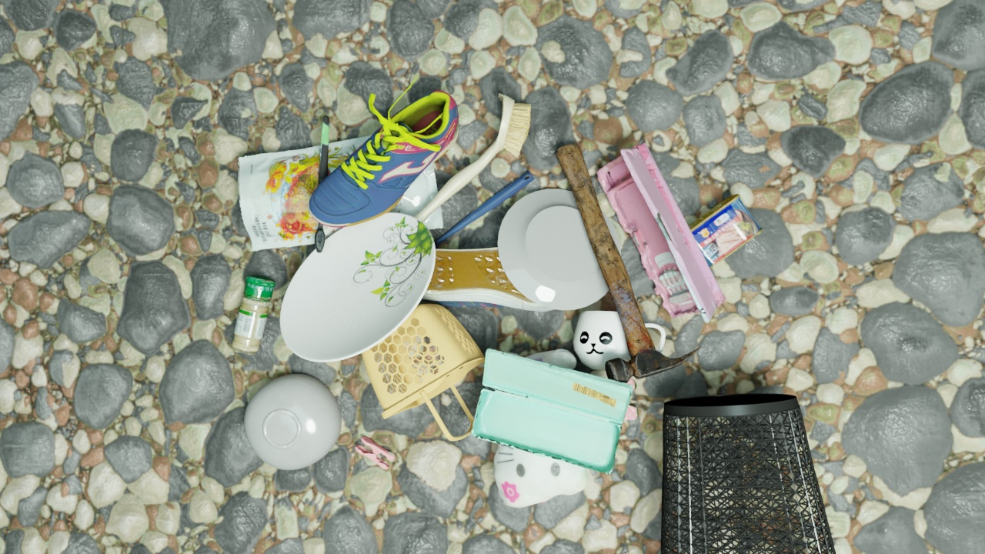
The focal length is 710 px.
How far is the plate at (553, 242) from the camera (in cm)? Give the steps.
Edges: (526, 194), (569, 310)
True span parallel to the image plane ~ 16.6 cm
Span in pixels = sqrt((569 - 526)**2 + (310 - 194)**2) = 124 px
Distance = focal length * true span / span in pixels = 710 * 16.6 / 124 = 95.0 cm
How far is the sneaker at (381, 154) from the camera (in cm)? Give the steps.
Edges: (431, 93), (353, 224)
True span parallel to the image plane ~ 20.1 cm
Span in pixels = sqrt((431 - 353)**2 + (224 - 93)**2) = 152 px
Distance = focal length * true span / span in pixels = 710 * 20.1 / 152 = 93.9 cm
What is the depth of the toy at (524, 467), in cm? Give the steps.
Edges: (528, 357), (545, 502)
True span parallel to the image plane ~ 19.9 cm
Span in pixels = sqrt((545 - 528)**2 + (502 - 357)**2) = 146 px
Distance = focal length * true span / span in pixels = 710 * 19.9 / 146 = 96.8 cm
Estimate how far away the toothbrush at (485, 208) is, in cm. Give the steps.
Edges: (435, 242), (532, 174)
True span parallel to the image plane ~ 16.6 cm
Span in pixels = sqrt((532 - 435)**2 + (242 - 174)**2) = 118 px
Distance = focal length * true span / span in pixels = 710 * 16.6 / 118 = 99.9 cm
